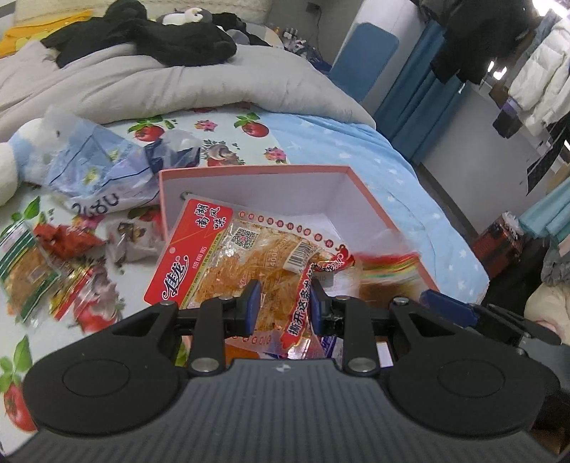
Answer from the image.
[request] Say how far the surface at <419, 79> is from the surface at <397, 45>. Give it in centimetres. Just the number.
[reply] 77
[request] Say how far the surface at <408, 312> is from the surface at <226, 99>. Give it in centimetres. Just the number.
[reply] 67
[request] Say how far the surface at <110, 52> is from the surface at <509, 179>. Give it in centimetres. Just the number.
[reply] 239
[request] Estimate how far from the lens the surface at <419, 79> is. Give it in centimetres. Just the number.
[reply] 182
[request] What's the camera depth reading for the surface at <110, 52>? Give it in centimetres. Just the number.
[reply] 51
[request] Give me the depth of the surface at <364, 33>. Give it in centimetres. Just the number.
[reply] 136
